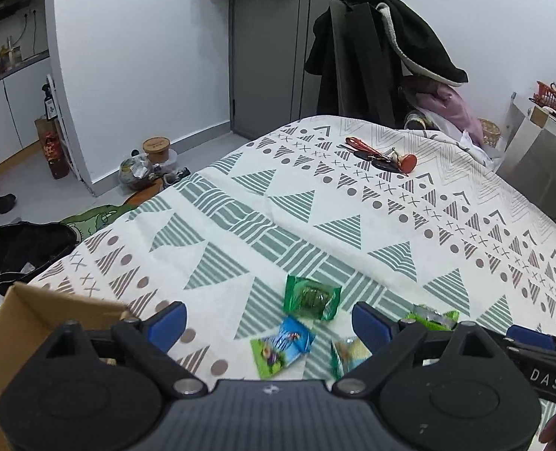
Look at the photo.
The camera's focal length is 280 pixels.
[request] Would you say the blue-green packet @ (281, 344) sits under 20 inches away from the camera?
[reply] yes
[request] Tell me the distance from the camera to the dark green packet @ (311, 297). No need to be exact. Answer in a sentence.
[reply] In camera coordinates, the dark green packet @ (311, 297) has a depth of 11 inches.
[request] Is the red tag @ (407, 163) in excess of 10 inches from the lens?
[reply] yes
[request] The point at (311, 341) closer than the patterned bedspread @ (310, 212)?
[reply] yes
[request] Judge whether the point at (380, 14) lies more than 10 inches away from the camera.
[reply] yes
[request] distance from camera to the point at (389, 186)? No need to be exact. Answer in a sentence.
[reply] The depth at the point at (389, 186) is 18 inches.
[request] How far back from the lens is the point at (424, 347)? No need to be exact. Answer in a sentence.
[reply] The range from the camera to the point at (424, 347) is 3 inches.
